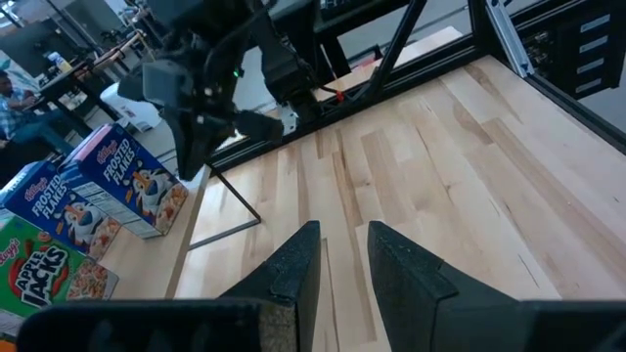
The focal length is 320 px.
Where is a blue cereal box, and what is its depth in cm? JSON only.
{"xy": [111, 171], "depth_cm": 33.2}
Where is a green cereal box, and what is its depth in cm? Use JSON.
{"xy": [49, 274], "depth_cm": 29.4}
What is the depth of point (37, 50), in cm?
351.0
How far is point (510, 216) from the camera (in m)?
0.36
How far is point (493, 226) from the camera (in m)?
0.36
